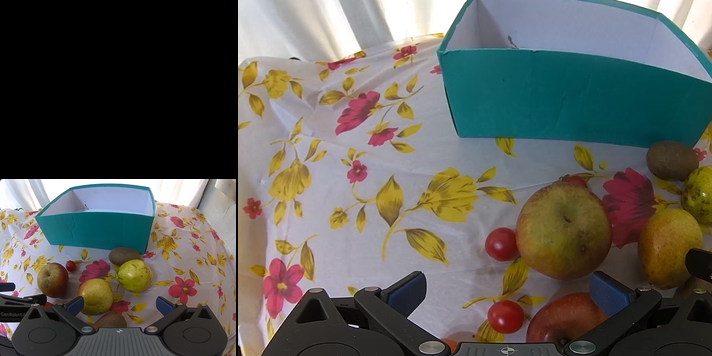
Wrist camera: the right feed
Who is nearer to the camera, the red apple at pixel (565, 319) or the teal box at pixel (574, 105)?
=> The red apple.
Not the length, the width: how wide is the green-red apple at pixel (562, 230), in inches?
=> 2.6 in.
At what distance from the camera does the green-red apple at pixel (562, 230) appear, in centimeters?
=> 15.9 cm.
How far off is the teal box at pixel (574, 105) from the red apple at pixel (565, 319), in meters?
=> 0.179 m.
